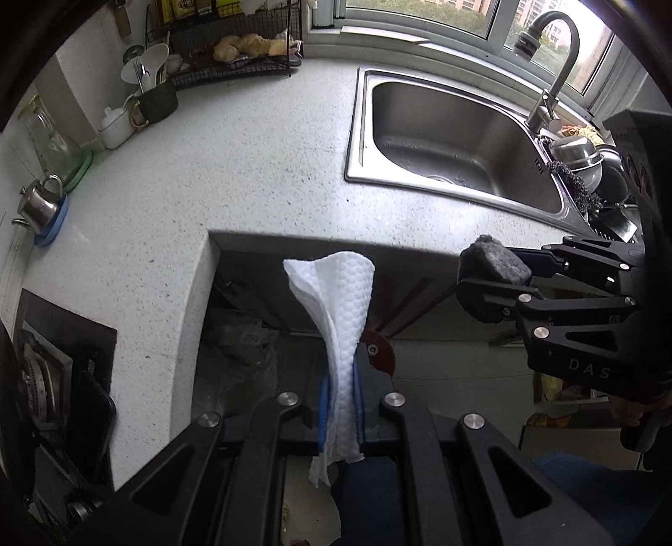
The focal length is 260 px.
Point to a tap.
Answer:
[574, 53]

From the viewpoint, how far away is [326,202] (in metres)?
0.280

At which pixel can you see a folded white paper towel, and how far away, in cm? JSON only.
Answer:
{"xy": [336, 303], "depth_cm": 10.8}

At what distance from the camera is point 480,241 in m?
0.135

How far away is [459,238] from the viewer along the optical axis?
271 mm

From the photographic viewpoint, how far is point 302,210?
27.6 centimetres

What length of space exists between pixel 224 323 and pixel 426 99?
76.2 centimetres

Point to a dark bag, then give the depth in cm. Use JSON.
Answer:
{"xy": [235, 349], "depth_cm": 70.4}

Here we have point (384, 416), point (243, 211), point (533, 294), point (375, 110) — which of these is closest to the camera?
point (384, 416)

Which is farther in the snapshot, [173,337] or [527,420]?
[527,420]

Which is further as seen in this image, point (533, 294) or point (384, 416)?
point (533, 294)

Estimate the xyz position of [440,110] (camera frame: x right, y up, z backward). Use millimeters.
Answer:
(246, 416, -485)

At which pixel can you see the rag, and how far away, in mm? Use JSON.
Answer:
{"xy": [492, 273], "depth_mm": 123}

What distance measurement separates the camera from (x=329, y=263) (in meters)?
0.116

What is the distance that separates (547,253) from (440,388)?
97.4cm

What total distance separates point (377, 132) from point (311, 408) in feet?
2.124

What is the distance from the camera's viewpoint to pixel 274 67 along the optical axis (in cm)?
38.9

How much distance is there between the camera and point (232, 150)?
12.33 inches

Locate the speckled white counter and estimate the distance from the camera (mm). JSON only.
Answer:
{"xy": [252, 168], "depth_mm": 299}

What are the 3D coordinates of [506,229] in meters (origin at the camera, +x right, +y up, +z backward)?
(0.221, 0.070, -0.282)

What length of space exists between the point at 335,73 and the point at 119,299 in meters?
0.574

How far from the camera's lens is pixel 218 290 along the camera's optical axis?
0.519m

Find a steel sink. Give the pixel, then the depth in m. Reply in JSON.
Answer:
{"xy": [462, 139], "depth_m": 0.546}
